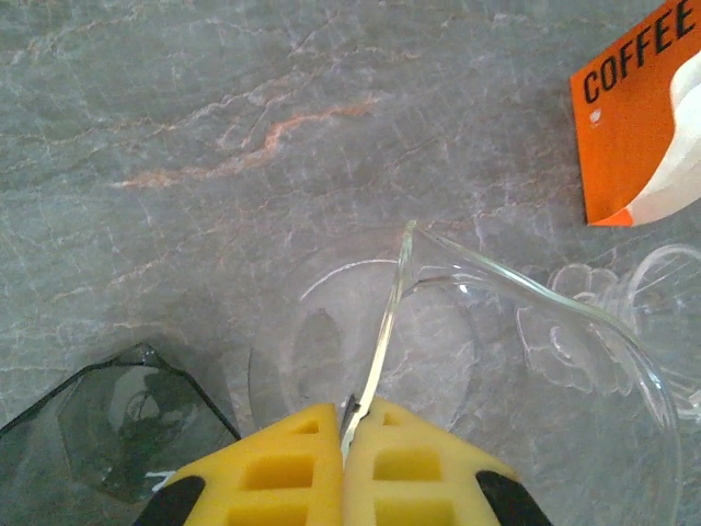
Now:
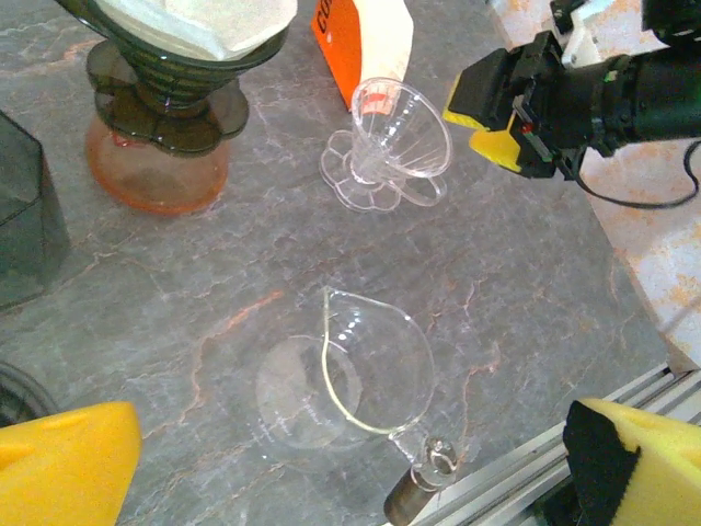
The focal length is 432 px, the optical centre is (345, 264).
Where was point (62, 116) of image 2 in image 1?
[250, 235]
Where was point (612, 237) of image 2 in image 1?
out of view
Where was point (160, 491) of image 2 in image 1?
out of view
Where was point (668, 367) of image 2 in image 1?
out of view
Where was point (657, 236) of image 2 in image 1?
out of view
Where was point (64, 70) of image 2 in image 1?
[261, 164]
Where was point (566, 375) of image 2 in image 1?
out of view
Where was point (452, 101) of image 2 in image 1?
out of view
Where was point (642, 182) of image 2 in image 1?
out of view
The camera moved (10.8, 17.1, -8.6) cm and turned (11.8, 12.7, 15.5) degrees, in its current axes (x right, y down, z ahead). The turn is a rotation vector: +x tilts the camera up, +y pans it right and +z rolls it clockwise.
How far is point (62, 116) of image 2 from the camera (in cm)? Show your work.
Match in image 1: (250, 235)
Lens distortion: small
Corrected for the turn = (250, 235) rotated by (-11.8, -12.7, -15.5) degrees = (149, 368)
Disparity in y = 368 − 116 = 252 px
Pixels from centre = 368 − 264 = 104 px
Depth = (focal length × move down − pixels from centre × move ahead) ÷ disparity = (432 × 17.1 − 104 × (-8.6)) ÷ 252 = (7387.2 − (-894.4)) ÷ 252 = 8281.6 ÷ 252 = 32.9 cm
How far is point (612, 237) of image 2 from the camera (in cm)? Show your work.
Match in image 1: out of view, so can't triangulate
Depth by eye ≈ 65.5 cm
